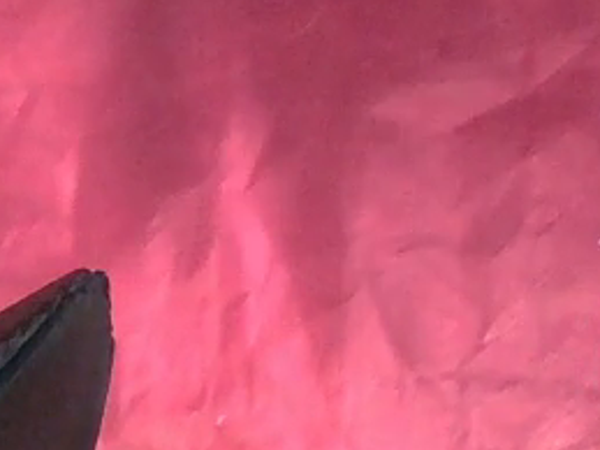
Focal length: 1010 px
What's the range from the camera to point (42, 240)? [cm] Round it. 22
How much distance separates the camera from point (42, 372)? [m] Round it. 0.12
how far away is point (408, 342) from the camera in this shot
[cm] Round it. 21
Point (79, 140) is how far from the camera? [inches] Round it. 8
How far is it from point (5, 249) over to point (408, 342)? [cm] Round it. 9
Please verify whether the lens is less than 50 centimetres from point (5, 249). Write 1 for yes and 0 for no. 1
